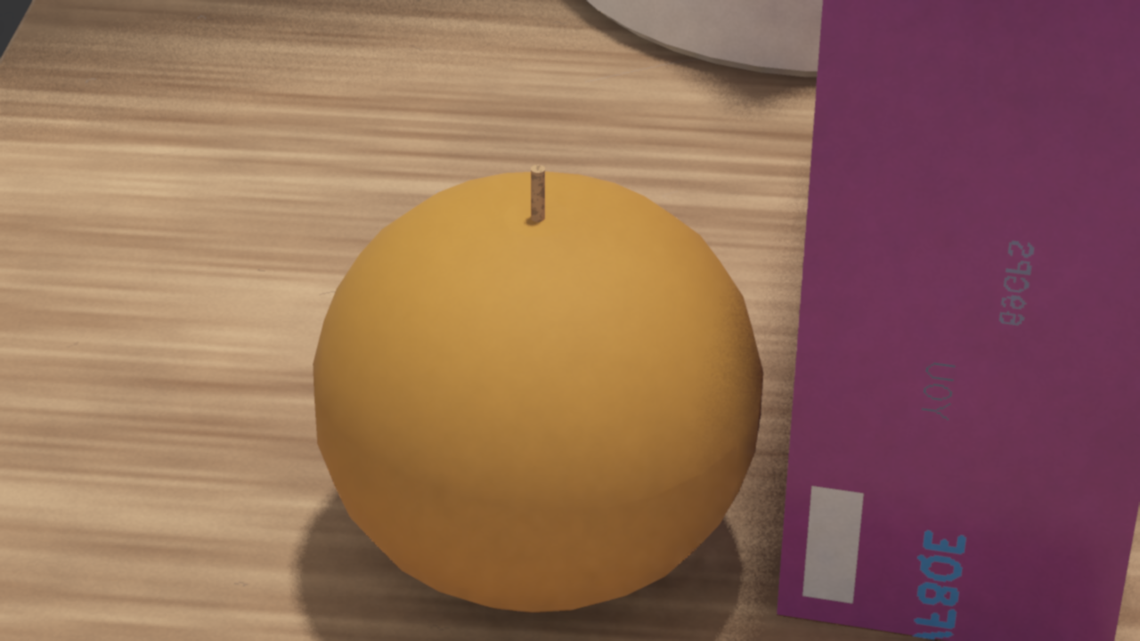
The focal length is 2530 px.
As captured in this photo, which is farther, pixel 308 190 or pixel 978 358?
pixel 308 190

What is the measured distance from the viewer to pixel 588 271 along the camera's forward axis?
0.43 meters

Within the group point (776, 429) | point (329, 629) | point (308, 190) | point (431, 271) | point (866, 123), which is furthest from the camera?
point (308, 190)

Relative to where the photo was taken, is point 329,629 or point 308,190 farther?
point 308,190

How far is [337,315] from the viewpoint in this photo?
1.476 feet

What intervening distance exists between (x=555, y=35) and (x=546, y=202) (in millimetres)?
208

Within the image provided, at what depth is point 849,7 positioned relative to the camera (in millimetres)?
395

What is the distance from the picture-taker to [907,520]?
1.480 ft

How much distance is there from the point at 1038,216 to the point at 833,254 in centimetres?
3.5

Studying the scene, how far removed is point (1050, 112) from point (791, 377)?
0.473 ft

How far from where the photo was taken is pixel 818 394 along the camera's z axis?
439mm

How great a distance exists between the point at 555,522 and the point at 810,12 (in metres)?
0.23

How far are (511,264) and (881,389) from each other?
6.7 cm

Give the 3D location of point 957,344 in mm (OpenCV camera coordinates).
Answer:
(65, 4, 427)

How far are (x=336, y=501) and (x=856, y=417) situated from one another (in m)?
0.11

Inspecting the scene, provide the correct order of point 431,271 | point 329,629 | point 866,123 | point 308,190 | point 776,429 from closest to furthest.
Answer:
point 866,123 < point 431,271 < point 329,629 < point 776,429 < point 308,190

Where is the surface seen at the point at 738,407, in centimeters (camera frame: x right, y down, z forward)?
(3.0, 1.5, 44.5)

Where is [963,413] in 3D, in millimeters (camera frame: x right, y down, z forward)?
(68, 16, 435)

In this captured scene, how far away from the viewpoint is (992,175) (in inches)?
16.00

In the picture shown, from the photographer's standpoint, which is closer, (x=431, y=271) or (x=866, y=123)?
(x=866, y=123)

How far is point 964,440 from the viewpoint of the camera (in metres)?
0.44

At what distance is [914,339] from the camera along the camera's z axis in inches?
16.86

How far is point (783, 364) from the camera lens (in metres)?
0.54
